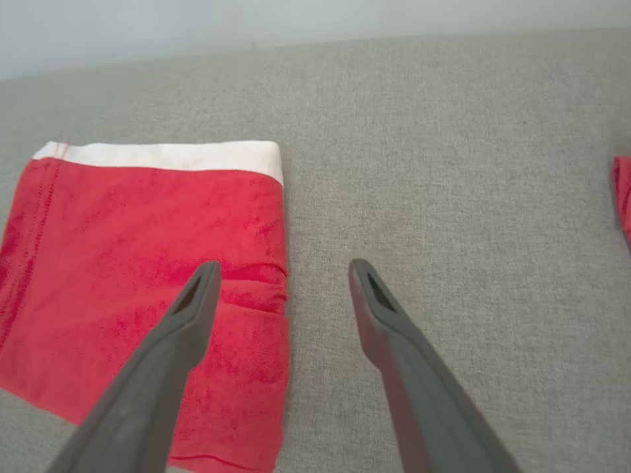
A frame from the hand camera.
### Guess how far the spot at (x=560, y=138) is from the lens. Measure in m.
That's 0.221 meters.

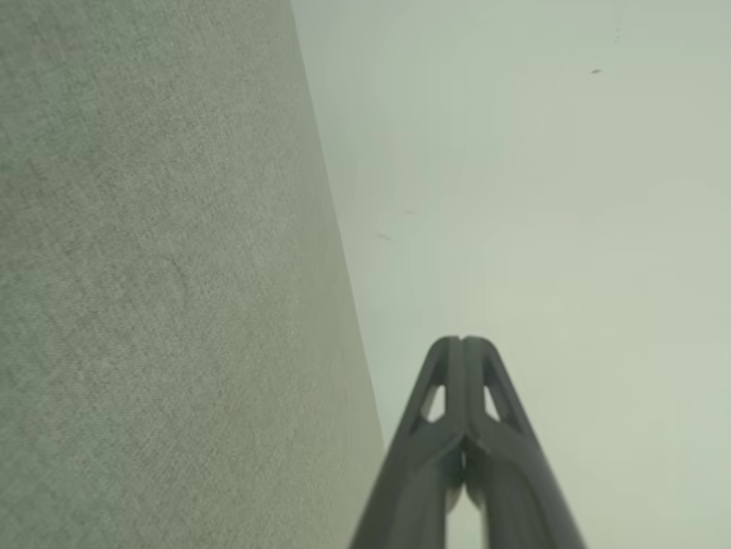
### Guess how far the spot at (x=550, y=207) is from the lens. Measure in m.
That's 0.605 meters.

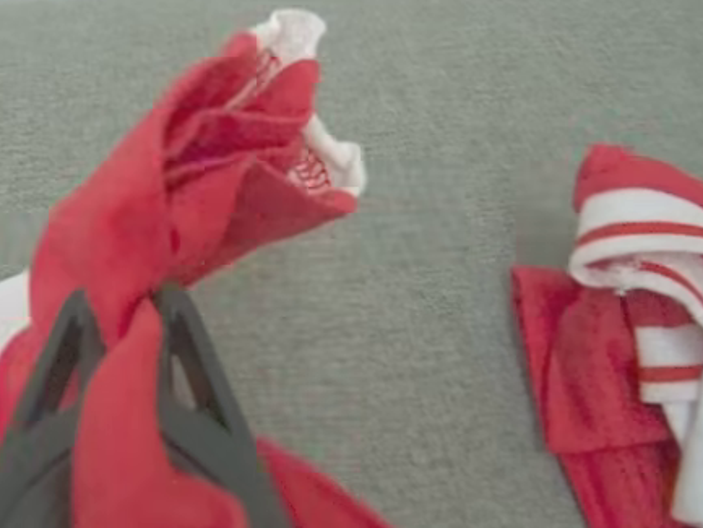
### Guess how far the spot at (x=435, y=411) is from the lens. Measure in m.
That's 0.205 meters.

